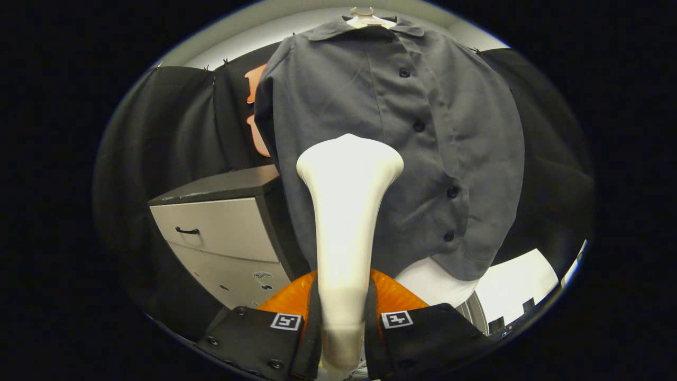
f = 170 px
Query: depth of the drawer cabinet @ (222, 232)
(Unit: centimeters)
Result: 29.2 cm or so.
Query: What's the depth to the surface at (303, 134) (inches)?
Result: Maybe 8.5 in.
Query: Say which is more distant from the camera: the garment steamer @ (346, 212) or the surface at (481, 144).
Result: That would be the surface at (481, 144).
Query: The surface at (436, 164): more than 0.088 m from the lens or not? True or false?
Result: true
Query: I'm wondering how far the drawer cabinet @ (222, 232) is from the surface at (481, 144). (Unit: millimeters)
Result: My estimate is 507 mm.
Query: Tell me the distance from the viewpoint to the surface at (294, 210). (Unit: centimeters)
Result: The camera is 24.3 cm from the surface at (294, 210).
